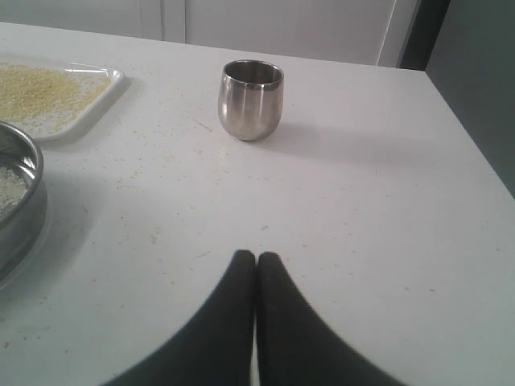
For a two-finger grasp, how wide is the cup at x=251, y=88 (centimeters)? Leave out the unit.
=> 7.1
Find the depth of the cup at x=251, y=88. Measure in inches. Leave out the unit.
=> 16.4
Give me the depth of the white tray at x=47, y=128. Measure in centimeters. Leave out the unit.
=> 45.2
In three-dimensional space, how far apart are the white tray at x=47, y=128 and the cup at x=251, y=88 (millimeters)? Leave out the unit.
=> 237
